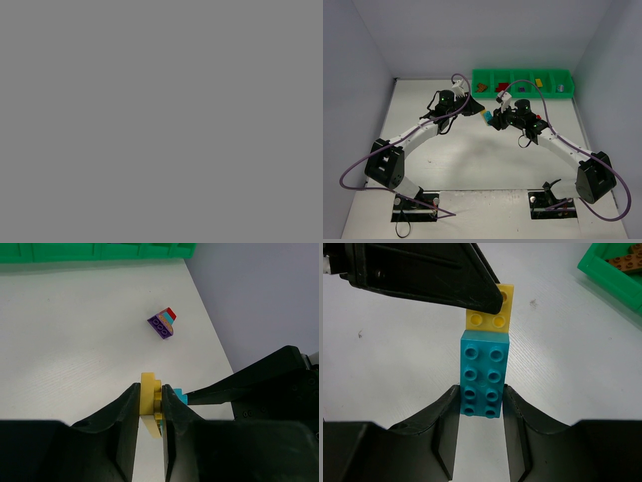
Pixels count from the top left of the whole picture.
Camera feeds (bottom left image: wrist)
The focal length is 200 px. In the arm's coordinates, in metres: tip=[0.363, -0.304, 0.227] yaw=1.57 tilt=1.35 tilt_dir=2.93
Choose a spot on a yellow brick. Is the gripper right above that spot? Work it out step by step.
Yellow brick: at (148, 395)
Spot straight below the gripper: (150, 387)
Error right in the picture: about -0.008 m
Error up in the picture: about -0.008 m
Picture right, in the arm's axes = (cos(yaw), sin(yaw)) = (cos(1.57), sin(1.57)) = (0.001, 1.000)
Picture up, in the arm's axes = (-sin(yaw), cos(yaw)) = (-1.000, 0.001)
Move = error right * picture right + error up * picture up = -0.008 * (0.001, 1.000) + (-0.008) * (-1.000, 0.001) = (0.008, -0.008) m
Target = tip + move = (0.363, -0.304) + (0.008, -0.008) = (0.371, -0.312) m
Length of the move = sqrt(0.008^2 + (-0.008)^2) = 0.011 m
Lined up (within 0.02 m)? 0.011 < 0.02, so yes
